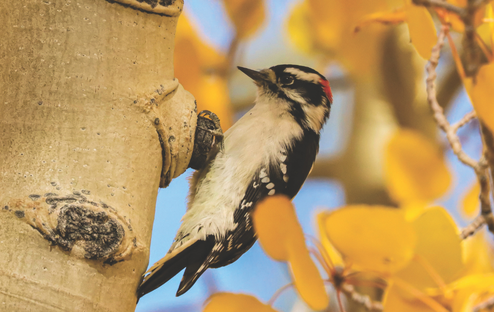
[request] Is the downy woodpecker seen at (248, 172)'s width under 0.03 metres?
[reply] no
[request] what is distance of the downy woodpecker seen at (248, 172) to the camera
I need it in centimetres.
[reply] 39.1 centimetres
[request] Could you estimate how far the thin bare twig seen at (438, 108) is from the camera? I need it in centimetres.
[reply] 34.0 centimetres
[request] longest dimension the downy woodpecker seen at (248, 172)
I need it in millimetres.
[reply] 156 millimetres
